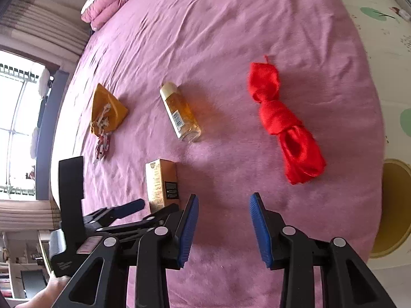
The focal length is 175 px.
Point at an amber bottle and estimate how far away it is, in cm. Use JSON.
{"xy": [181, 112], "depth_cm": 25.8}
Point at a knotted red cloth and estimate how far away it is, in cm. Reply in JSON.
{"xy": [284, 126], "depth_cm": 17.7}
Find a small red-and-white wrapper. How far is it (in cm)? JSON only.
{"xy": [103, 145], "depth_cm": 38.8}
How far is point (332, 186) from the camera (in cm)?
17.7
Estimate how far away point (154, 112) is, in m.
0.325
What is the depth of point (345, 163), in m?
0.175
